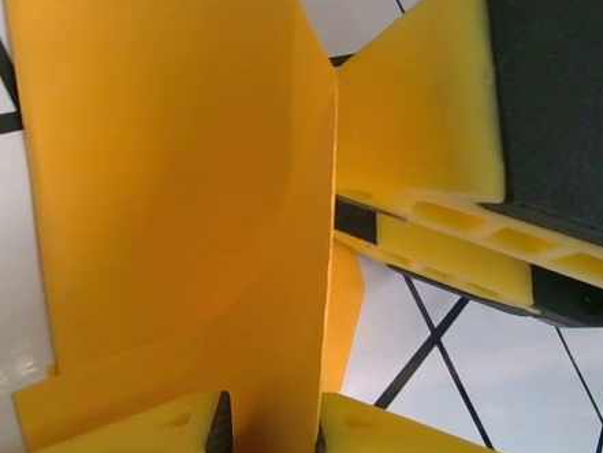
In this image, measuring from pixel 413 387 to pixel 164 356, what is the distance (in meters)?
0.090

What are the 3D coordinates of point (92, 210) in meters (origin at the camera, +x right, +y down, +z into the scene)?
(-0.043, -0.003, 0.107)

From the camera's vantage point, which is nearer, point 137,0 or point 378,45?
point 378,45

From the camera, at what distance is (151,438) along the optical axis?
0.072 meters

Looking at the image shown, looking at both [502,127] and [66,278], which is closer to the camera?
[502,127]

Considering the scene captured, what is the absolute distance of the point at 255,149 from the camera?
5.34 inches

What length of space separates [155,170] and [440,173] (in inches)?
2.71

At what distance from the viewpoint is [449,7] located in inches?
3.12

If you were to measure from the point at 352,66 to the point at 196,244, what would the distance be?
0.054 meters

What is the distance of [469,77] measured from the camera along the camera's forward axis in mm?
76

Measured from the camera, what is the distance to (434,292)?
0.194 metres

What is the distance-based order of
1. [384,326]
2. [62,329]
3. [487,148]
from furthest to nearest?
[384,326]
[62,329]
[487,148]

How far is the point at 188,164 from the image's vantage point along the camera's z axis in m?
0.128

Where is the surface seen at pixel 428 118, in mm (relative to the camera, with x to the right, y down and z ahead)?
(18, -16, 80)

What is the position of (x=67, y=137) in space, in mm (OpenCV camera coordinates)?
(-48, -18, 108)

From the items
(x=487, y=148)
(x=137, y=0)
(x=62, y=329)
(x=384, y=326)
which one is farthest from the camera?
(x=384, y=326)

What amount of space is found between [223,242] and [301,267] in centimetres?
4.5

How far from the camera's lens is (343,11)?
0.703 feet

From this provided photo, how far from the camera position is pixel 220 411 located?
83 millimetres

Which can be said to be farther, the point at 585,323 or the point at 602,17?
the point at 585,323

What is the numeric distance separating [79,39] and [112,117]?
0.019m

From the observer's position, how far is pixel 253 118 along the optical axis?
13.7 cm

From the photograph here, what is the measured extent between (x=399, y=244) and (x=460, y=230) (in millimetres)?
42
